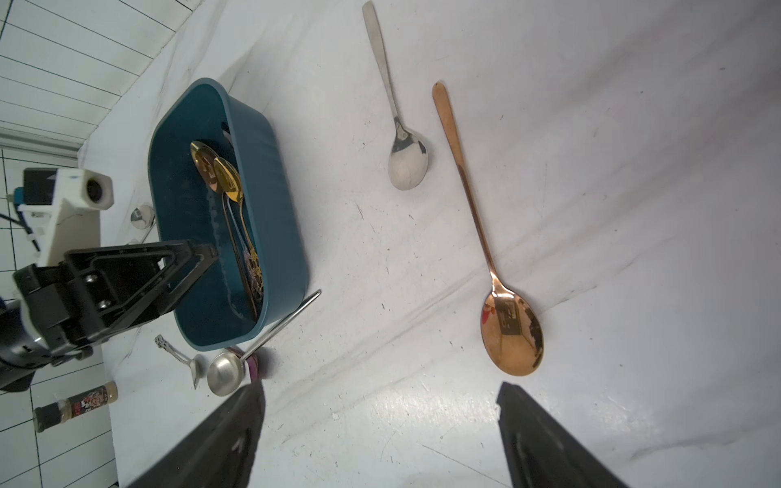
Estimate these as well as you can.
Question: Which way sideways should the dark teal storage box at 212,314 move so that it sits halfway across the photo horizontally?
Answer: right

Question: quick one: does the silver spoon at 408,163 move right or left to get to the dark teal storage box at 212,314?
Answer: left

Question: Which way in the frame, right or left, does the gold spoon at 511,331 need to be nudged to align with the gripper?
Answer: left

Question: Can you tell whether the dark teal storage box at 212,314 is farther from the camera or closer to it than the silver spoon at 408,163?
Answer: farther

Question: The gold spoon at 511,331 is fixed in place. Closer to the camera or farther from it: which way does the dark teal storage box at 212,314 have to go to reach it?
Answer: closer

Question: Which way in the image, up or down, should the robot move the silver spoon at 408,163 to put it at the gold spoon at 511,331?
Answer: down

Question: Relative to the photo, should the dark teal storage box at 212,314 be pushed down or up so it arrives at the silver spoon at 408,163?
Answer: up

